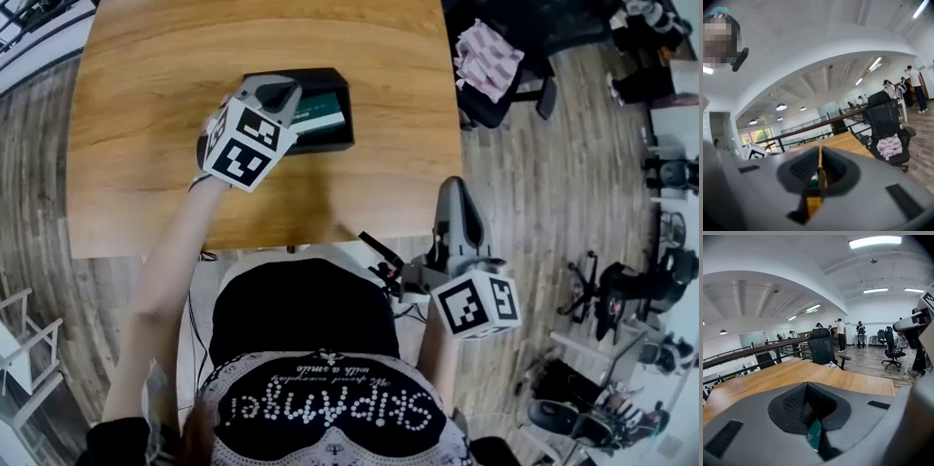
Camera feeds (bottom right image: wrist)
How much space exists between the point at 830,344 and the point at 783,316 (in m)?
6.44

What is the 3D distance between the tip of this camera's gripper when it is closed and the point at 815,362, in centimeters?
114.0

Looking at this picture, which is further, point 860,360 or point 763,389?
point 860,360

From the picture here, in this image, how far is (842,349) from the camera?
3.68 meters

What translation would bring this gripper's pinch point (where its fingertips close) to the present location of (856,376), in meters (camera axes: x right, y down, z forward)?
(0.275, 0.125, 0.330)

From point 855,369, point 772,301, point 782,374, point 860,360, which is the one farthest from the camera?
point 772,301

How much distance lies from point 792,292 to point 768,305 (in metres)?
1.94

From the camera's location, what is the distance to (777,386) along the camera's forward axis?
0.36 m

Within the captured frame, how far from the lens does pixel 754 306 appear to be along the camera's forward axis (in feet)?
8.97

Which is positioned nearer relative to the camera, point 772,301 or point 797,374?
point 797,374

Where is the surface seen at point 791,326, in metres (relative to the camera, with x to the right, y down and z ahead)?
(-2.617, -2.477, 6.196)

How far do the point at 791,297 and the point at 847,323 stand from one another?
3.97 m

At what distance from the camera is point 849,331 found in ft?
15.28

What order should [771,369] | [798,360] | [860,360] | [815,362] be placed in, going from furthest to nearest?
[860,360], [815,362], [798,360], [771,369]

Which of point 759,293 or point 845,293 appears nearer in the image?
point 759,293

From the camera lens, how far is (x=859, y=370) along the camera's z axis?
183.8 cm

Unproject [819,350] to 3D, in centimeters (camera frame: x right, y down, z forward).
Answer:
(1.3, 0.4, 124.1)

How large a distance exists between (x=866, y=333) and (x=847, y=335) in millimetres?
1293

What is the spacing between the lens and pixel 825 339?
1.26 m

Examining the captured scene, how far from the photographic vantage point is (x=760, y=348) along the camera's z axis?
69.8 centimetres

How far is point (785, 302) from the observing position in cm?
346.6

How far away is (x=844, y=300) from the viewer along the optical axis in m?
3.60

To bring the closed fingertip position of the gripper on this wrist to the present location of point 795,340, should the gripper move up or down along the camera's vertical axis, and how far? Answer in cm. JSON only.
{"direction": "up", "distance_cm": 22.4}

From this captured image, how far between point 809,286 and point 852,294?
12.242 ft

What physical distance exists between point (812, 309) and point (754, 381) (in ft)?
16.36

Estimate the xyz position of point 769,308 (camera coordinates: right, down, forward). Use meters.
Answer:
(-3.416, -3.078, 3.603)

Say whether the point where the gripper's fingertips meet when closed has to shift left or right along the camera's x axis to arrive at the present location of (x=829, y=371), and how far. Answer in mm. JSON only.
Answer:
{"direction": "right", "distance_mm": 105}
